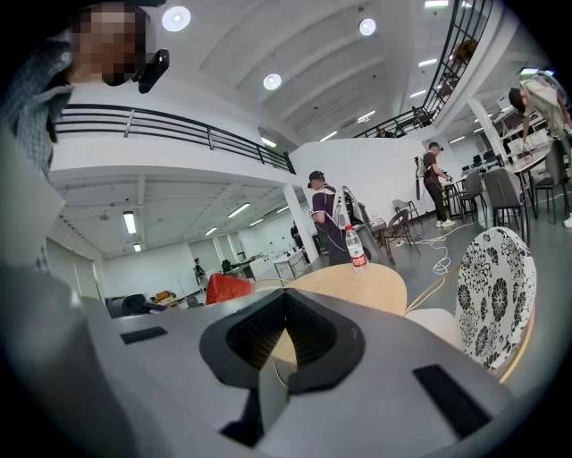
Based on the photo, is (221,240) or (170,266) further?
(221,240)

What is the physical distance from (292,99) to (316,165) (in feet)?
8.94

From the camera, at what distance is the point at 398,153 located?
8.434 feet

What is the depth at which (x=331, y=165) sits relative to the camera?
359.3cm

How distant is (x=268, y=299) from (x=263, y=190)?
4.12m

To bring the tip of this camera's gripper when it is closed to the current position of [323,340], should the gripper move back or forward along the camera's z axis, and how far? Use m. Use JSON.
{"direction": "back", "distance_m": 0.045}

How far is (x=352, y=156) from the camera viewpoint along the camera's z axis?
322.8 centimetres

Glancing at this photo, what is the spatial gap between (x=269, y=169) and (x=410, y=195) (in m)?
3.54

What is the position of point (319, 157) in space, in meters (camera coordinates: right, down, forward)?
(1.014, -2.010, 3.786)

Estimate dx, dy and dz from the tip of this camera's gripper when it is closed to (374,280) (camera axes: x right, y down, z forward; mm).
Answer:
(341, 158, 326)

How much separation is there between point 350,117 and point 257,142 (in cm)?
408.9

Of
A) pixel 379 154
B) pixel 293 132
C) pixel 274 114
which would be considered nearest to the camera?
pixel 379 154

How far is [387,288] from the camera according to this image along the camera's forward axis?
1.167 feet

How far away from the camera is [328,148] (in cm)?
359.3

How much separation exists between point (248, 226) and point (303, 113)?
18.468 feet

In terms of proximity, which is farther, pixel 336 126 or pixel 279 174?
pixel 336 126

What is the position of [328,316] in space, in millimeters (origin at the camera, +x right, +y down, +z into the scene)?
(23, 50, 64)

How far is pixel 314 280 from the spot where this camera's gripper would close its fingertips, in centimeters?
61.3

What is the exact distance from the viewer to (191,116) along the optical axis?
79.55 inches

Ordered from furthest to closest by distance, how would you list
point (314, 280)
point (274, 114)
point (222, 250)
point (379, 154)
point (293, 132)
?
point (222, 250) > point (293, 132) > point (274, 114) > point (379, 154) > point (314, 280)

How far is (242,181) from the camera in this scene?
2766mm

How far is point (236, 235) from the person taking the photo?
6.60 m

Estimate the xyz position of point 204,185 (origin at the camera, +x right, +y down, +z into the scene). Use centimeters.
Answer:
(-176.9, -83.7, 260.6)

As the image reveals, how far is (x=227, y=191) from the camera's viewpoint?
3.19m

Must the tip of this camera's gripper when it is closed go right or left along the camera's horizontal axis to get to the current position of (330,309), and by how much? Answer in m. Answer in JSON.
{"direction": "right", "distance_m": 0.033}

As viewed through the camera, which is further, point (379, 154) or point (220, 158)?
point (379, 154)

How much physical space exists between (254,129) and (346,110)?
154.95 inches
